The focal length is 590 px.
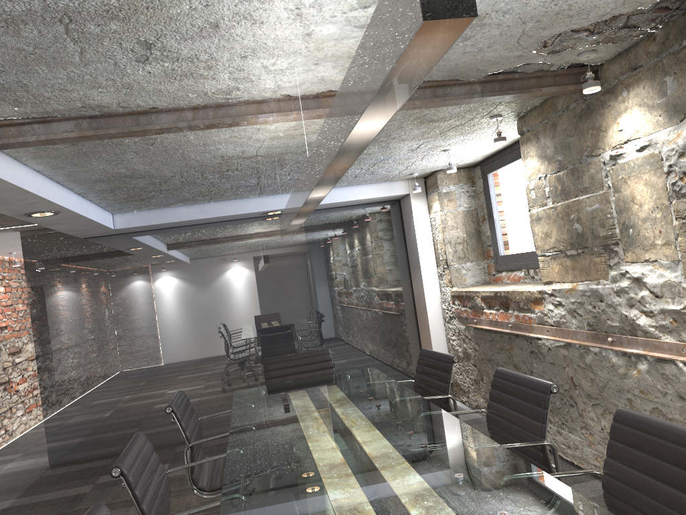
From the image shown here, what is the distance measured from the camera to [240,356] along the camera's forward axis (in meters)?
5.69

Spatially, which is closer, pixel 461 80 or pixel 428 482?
pixel 428 482

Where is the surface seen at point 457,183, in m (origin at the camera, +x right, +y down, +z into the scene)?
(1.03, -0.67, 5.36)

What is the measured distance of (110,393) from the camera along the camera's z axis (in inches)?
216

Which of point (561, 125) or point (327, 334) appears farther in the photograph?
point (327, 334)

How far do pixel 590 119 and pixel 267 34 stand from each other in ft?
5.88

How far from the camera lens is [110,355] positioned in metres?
5.51

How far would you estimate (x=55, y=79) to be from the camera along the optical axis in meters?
2.08

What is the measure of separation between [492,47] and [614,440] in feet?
5.02

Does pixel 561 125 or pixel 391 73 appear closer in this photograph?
pixel 391 73

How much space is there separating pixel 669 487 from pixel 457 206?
159 inches

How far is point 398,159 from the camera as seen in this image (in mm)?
4540

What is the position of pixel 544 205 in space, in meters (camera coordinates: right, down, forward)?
(1.19, -0.31, 3.51)

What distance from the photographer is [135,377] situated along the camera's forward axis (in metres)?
5.53

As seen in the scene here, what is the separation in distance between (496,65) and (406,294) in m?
3.56

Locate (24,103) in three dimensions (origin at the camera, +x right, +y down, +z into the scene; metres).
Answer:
(-1.21, -0.59, 2.26)

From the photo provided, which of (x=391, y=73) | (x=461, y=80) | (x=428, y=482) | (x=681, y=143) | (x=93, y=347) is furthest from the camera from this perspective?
(x=93, y=347)

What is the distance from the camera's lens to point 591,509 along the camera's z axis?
1.39 meters

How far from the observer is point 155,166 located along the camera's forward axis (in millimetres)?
3623

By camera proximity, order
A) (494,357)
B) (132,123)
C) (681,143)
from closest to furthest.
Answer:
(681,143)
(132,123)
(494,357)

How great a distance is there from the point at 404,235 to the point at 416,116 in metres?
2.74

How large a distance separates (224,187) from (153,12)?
3.02 metres

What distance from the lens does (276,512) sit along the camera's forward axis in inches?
64.6
